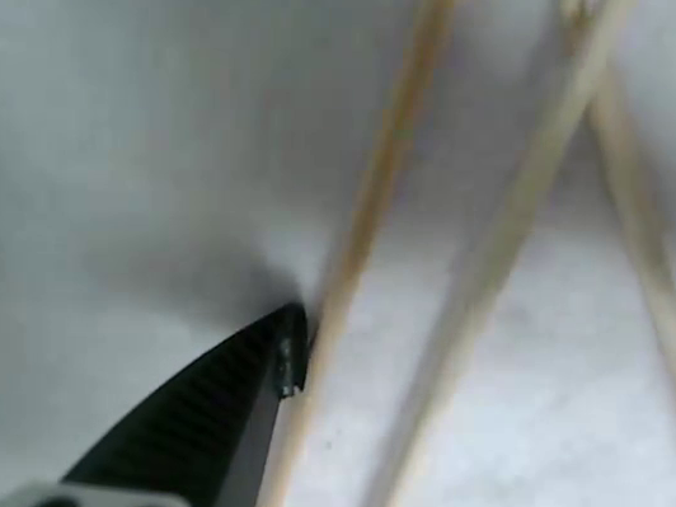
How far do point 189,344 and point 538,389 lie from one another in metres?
0.074

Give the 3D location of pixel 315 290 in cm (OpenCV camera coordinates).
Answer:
(-0.4, 0.7, 11.4)

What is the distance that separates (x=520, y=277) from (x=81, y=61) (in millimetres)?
89

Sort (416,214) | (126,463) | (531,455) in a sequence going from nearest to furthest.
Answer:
(126,463) → (416,214) → (531,455)

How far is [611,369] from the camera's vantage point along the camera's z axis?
12.0cm

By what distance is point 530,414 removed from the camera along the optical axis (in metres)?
0.125

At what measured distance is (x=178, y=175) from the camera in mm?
105

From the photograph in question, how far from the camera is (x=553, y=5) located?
0.094 metres

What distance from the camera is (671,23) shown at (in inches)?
3.73

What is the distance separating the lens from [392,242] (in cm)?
11.1

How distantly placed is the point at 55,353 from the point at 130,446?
4.2 centimetres

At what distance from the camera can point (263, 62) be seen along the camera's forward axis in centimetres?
9.8

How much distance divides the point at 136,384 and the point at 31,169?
0.048 m

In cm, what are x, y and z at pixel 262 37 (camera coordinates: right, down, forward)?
(-1.3, -3.6, 9.6)

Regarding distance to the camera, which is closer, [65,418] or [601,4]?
[601,4]

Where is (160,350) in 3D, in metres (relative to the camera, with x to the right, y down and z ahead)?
(-0.037, 0.020, 0.120)

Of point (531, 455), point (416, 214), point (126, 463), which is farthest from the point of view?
point (531, 455)

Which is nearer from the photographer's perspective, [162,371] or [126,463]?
[126,463]

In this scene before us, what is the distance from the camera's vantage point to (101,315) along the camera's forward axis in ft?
0.385

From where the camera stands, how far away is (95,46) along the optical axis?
9.8 centimetres

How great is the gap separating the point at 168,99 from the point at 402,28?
0.138ft

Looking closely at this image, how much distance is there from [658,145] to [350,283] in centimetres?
6.2
